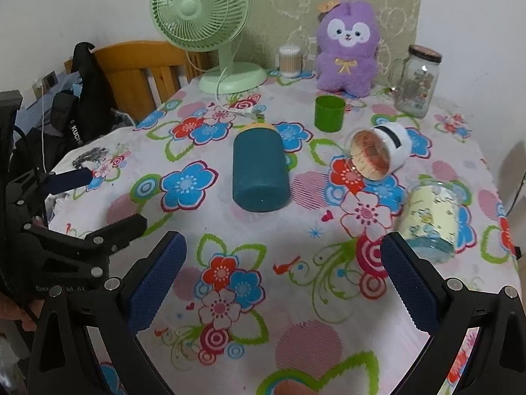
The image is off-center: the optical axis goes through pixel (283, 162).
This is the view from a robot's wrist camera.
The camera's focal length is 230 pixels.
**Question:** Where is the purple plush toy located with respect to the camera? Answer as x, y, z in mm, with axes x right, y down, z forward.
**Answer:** (139, -286, 422)

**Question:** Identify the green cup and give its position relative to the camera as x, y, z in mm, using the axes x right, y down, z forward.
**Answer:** (67, -76, 379)

